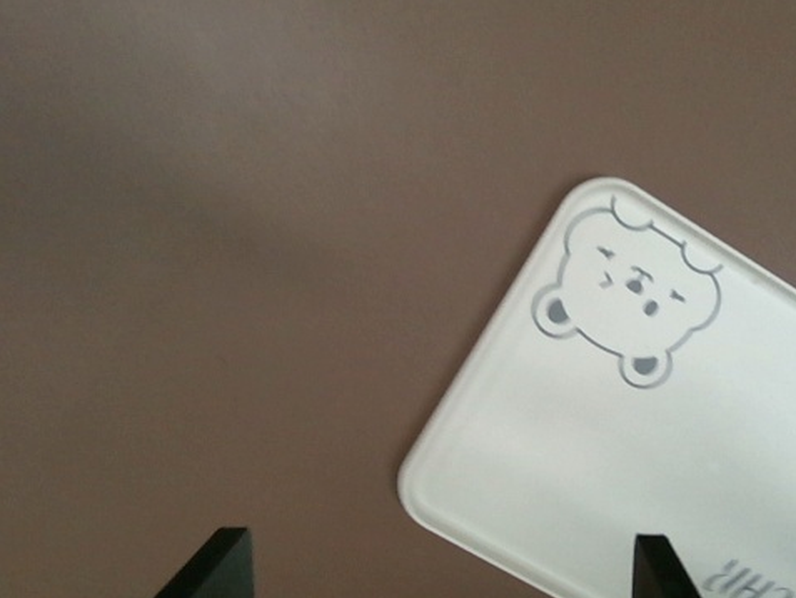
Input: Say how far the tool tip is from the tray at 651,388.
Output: Distance is 30.7 cm.
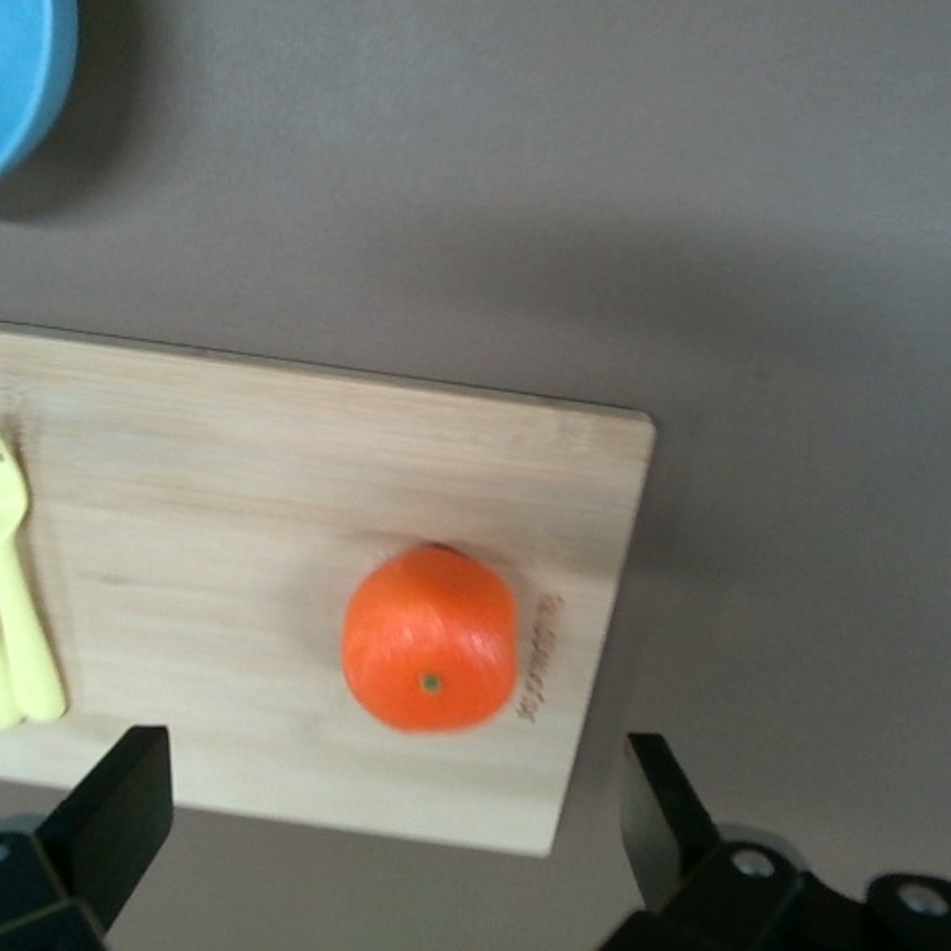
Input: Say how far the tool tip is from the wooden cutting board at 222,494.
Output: Distance is 19.2 cm.
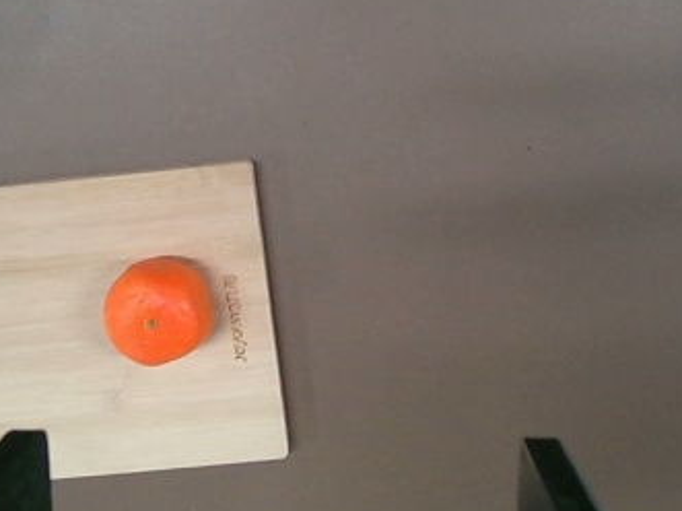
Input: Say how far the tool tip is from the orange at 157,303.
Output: Distance is 39.4 cm.
